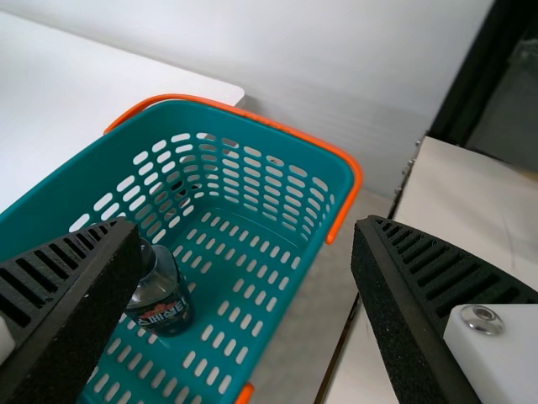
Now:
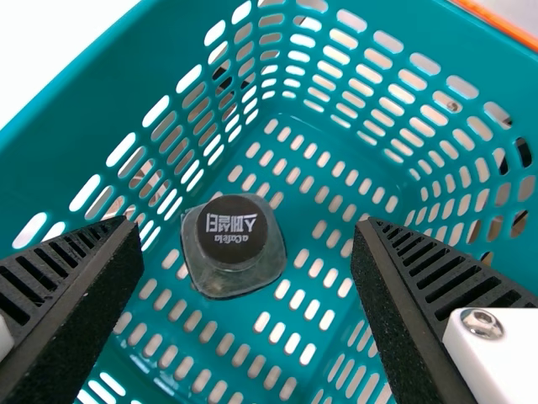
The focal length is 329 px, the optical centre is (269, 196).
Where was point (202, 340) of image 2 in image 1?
[139, 377]
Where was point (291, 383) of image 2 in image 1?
out of view
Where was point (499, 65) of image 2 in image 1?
[306, 155]
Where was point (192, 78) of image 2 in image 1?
[129, 183]
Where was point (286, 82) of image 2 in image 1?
[209, 185]
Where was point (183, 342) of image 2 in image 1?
[125, 379]
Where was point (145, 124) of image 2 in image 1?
[96, 209]
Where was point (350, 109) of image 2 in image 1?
[253, 197]
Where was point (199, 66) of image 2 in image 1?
[133, 176]
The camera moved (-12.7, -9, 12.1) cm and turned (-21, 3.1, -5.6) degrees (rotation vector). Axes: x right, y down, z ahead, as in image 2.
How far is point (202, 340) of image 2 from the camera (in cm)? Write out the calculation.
Same point in image 1: (139, 377)
Lens distortion: small
With the camera's turn undone = (139, 377) rotated by (21, -3.1, 5.6) degrees = (124, 231)
Parallax in y = 231 - 340 = -109 px
Pixels from centre = 231 - 196 = 35 px
Depth = (focal length * move down - pixels from centre * move ahead) / parallax = (329 * (-9) - 35 * 12.1) / (-109) = (-2961 - 423.5) / (-109) = -3384.5 / (-109) = 31.1 cm
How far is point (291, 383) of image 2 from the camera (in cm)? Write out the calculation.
Same point in image 1: out of view, so can't triangulate
Depth: about 30.9 cm
